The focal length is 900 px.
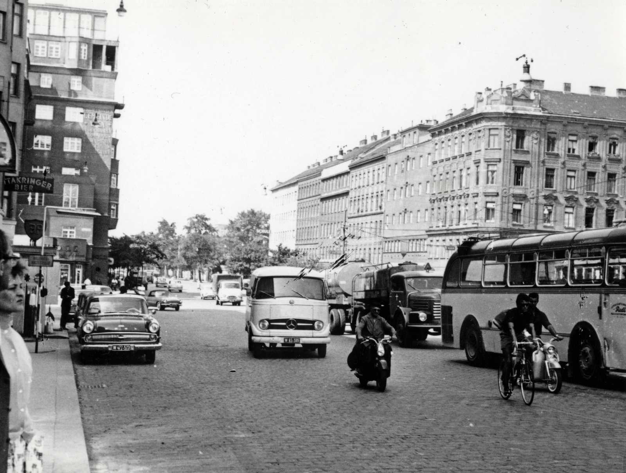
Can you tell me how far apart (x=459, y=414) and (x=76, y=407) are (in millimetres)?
5222

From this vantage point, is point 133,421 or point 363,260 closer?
point 133,421

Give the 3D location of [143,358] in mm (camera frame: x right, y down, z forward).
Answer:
(-4110, 2949, 21734)

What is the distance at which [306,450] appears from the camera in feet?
30.7

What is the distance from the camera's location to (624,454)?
9398mm

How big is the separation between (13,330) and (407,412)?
8.76 meters

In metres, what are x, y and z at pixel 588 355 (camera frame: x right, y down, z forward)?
(5.45, 2.35, 17.75)

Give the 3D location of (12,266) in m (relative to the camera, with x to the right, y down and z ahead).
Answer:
(-1.57, 0.16, 4.68)

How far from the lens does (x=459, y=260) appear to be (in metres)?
24.0

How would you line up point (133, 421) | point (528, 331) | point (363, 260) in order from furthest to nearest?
1. point (363, 260)
2. point (528, 331)
3. point (133, 421)

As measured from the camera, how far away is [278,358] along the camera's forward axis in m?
22.9

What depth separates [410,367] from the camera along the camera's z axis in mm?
21219

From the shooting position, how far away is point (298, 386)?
52.3 ft

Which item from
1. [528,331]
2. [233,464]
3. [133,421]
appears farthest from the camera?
[528,331]

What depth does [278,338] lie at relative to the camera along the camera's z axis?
22.7 meters

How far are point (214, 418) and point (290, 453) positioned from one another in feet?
8.66

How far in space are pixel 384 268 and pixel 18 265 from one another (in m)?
30.4

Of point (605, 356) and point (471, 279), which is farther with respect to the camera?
point (471, 279)

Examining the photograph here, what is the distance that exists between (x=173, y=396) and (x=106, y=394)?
1.14 m

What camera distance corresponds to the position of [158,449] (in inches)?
368

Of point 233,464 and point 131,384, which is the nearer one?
point 233,464

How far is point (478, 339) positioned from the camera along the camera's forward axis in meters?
22.3

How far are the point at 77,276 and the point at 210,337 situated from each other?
4966 centimetres
